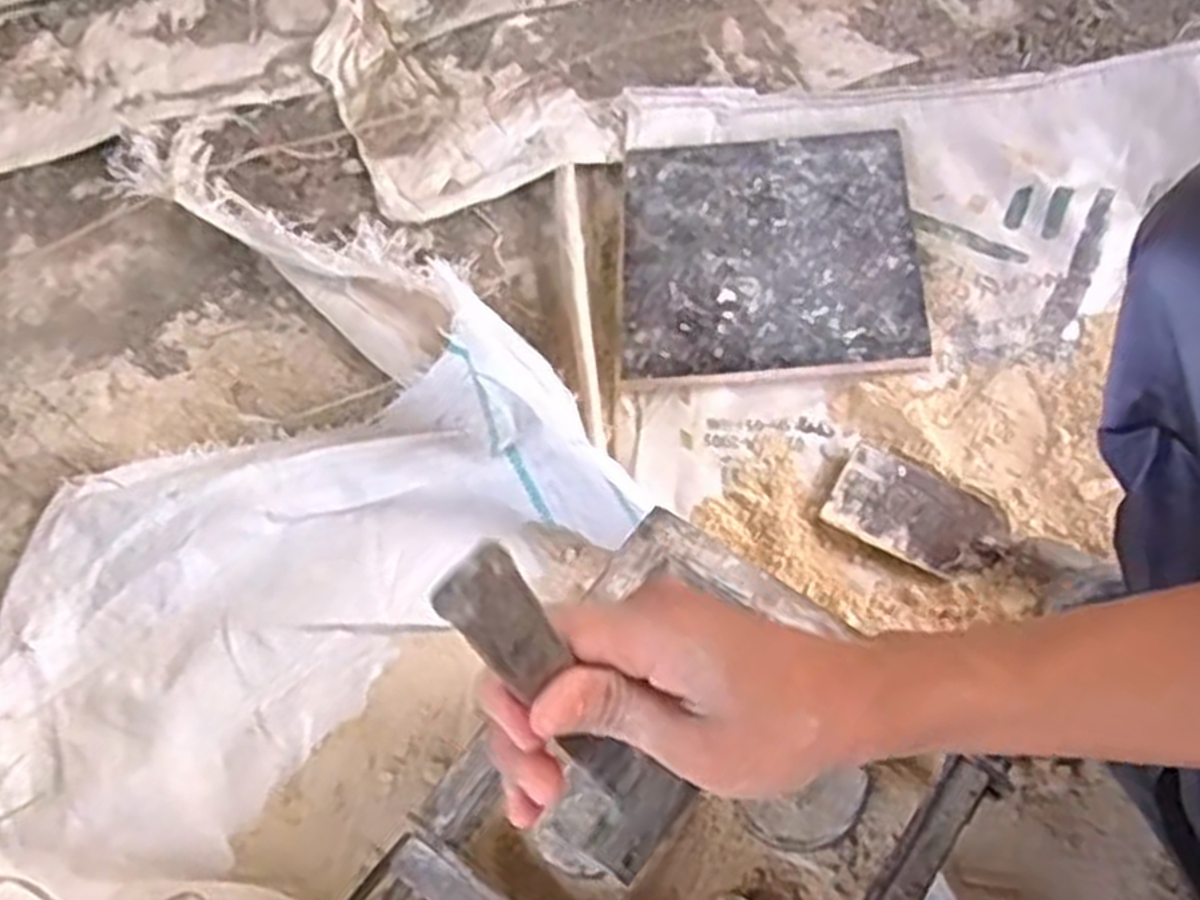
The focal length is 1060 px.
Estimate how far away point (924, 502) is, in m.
0.767
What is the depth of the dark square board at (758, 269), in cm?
90.1
